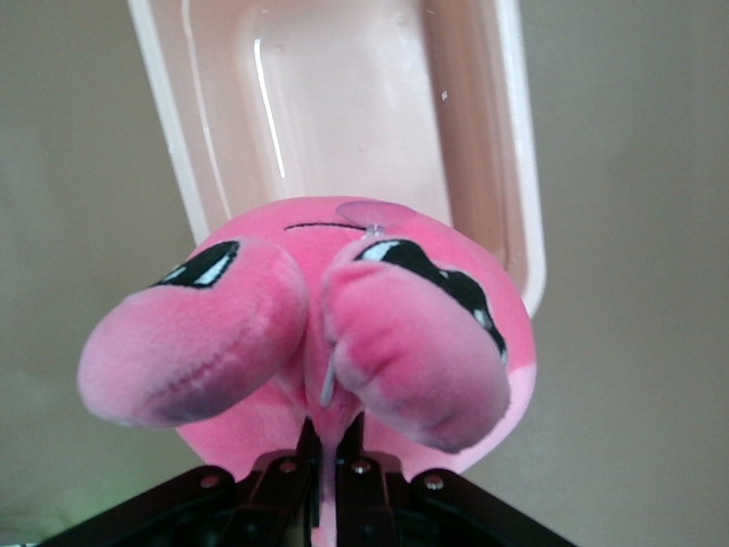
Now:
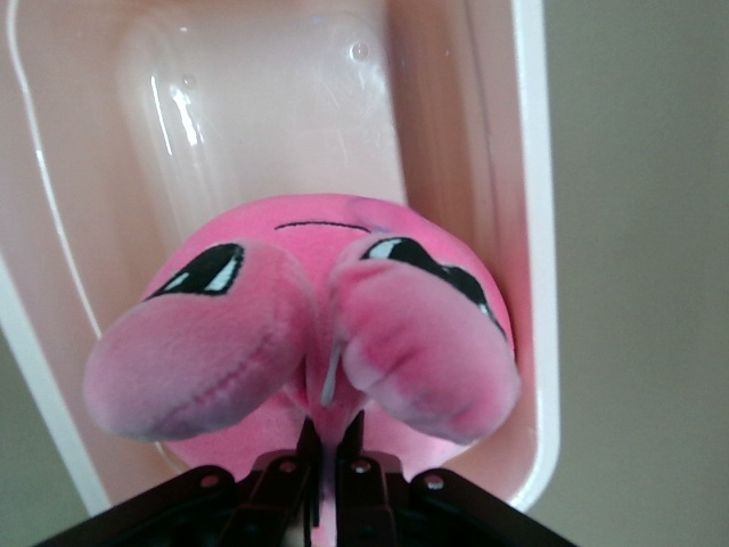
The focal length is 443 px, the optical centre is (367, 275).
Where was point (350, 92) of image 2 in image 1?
[394, 50]
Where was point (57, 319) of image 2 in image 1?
[206, 178]
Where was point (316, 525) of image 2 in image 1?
moved
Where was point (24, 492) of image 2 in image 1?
hidden
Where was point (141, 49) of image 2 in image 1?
[250, 27]
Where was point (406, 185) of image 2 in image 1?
[437, 117]
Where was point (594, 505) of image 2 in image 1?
[612, 405]
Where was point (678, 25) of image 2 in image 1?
out of view
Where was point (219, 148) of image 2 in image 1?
[300, 95]
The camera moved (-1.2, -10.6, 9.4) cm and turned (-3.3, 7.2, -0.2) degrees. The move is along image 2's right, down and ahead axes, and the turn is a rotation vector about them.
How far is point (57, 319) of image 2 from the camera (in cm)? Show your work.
In image 1: (206, 178)
Lens distortion: small
Corrected for the turn = (206, 178) rotated by (3.3, -7.2, 0.2) degrees = (137, 144)
Shift in y = 144 − 319 = -175 px
Pixels from centre = 144 − 275 = -131 px
Depth = (focal length × move down − pixels from centre × move ahead) / shift = (443 × (-10.6) − (-131) × 9.4) / (-175) = (-4695.8 − (-1231.4)) / (-175) = -3464.4 / (-175) = 19.8 cm
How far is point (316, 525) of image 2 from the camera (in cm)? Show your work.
In image 1: it moved, so can't triangulate
Depth ≈ 12.9 cm
